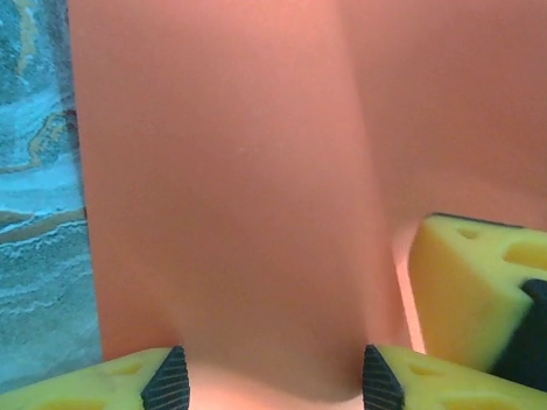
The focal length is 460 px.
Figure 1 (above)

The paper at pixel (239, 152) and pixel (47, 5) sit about 4 cm from each other.
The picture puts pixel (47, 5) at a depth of 7 cm.
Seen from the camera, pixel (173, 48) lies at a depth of 8 cm.
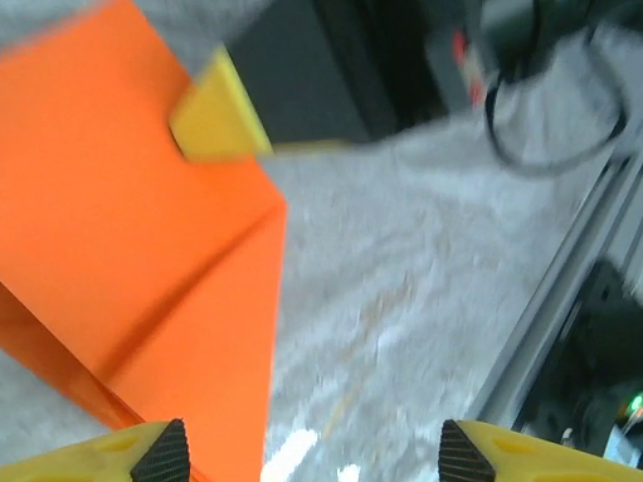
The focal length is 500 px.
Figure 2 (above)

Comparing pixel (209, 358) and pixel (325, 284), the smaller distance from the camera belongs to pixel (209, 358).
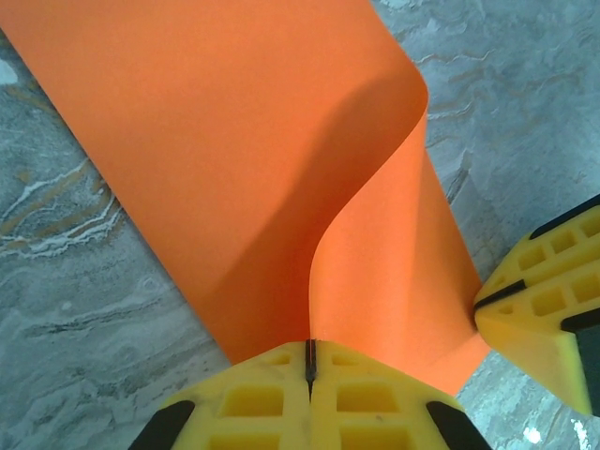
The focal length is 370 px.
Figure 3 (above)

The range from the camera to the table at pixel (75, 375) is 8 cm.
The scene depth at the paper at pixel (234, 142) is 10 cm.
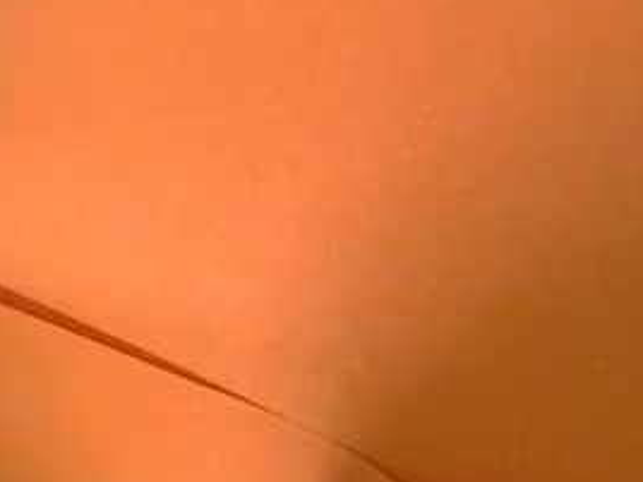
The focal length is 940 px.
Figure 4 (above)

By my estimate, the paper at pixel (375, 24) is 8 cm from the camera.
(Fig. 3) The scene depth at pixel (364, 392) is 7 cm.
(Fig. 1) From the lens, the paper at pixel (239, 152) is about 9 cm away.
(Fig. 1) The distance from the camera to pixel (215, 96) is 8 cm.
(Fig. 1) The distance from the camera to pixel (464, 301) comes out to 9 cm.
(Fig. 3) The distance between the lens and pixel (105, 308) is 8 cm.
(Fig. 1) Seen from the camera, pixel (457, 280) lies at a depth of 9 cm.
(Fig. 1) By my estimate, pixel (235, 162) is 9 cm from the camera.
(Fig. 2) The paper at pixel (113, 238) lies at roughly 17 cm from the camera.
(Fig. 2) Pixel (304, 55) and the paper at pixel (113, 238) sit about 9 cm from each other.
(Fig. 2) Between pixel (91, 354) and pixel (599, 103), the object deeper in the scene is pixel (599, 103).
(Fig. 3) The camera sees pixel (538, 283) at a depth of 12 cm.
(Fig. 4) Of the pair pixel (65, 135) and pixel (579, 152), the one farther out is pixel (65, 135).
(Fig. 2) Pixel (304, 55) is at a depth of 16 cm.
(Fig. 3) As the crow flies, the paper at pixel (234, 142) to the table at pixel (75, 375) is 7 cm.
